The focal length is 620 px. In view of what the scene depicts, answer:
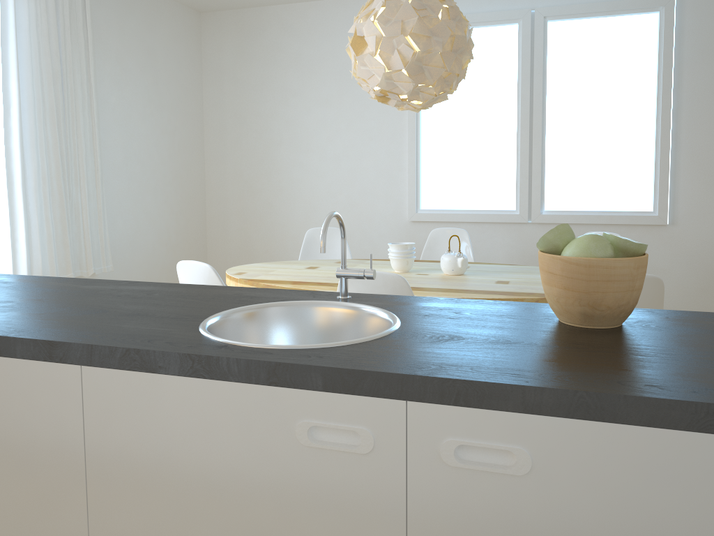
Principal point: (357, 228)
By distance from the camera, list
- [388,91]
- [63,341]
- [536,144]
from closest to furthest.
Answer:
[63,341], [388,91], [536,144]

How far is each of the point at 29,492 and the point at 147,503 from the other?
0.88ft

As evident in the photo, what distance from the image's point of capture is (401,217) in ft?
16.4

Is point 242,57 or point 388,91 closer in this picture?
point 388,91

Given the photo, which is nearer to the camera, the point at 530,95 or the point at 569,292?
the point at 569,292

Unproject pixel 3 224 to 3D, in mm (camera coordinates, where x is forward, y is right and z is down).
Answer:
(3658, -2094, -27)

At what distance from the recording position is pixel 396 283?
2253 millimetres

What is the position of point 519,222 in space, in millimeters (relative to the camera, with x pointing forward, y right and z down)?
(4726, 1242, -46)

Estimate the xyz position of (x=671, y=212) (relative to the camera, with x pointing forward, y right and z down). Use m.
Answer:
(4.39, 2.23, -0.12)

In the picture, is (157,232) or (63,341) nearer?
(63,341)

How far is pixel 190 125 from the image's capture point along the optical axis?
17.4ft

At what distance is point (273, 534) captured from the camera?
101 centimetres

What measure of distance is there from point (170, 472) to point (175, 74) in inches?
178

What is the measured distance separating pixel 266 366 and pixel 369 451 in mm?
209

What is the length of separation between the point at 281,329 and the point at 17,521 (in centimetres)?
63

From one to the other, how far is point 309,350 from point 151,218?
4088mm

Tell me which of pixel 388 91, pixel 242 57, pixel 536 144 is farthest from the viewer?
pixel 242 57

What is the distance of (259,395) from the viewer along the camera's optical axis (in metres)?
1.00

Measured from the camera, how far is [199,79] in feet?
17.8

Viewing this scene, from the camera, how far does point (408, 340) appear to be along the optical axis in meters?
1.11

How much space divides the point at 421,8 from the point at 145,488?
2.42 metres

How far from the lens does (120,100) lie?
4465 millimetres

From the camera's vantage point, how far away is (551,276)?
1196 mm
